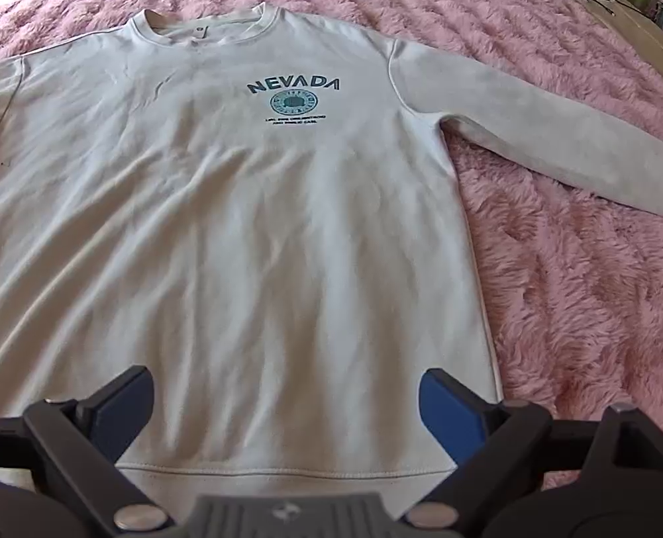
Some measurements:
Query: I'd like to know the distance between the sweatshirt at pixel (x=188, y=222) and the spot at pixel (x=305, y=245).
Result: 0.088 meters
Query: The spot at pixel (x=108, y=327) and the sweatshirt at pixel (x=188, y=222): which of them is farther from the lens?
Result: the sweatshirt at pixel (x=188, y=222)
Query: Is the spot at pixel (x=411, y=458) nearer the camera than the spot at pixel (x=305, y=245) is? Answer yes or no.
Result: yes
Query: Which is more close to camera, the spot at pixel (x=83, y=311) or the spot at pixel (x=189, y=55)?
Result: the spot at pixel (x=83, y=311)
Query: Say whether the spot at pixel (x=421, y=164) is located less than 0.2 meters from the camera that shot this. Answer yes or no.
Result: no
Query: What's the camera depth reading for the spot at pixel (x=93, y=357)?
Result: 0.275 meters
